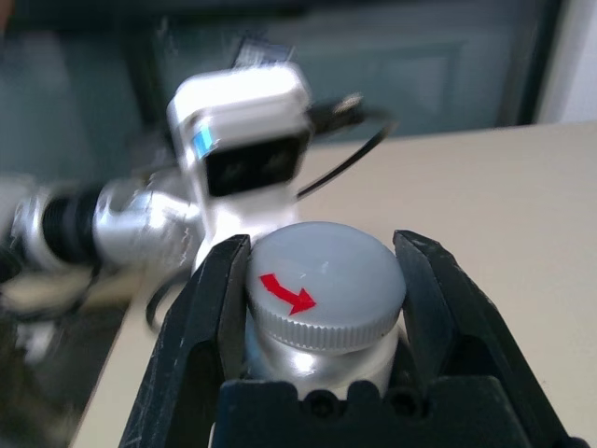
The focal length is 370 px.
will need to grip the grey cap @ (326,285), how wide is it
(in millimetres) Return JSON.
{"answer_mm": 47}
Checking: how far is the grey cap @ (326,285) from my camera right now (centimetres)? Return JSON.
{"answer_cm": 11.0}
